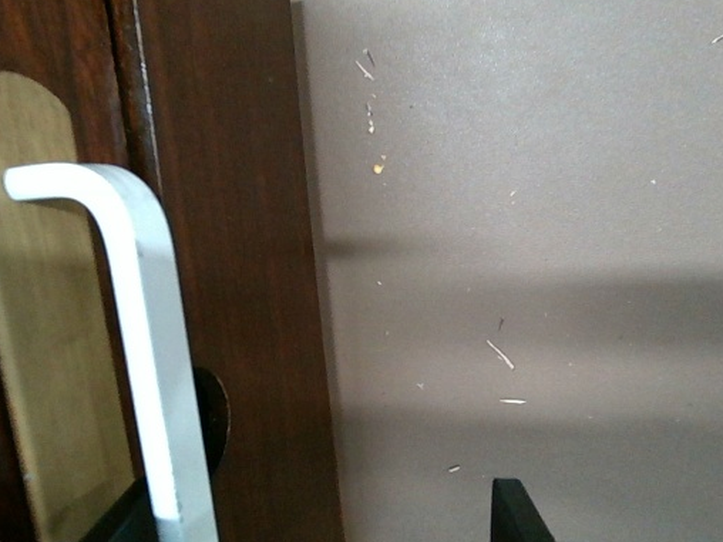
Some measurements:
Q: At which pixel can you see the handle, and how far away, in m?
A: x=141, y=363, 0.12 meters
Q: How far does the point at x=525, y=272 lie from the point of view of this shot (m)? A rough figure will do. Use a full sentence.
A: The photo places the point at x=525, y=272 at a depth of 0.24 meters.
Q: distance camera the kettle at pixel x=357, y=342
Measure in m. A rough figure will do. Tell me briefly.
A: There isn't a kettle in this view.
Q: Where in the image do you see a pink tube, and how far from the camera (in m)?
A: I can't spot any pink tube.
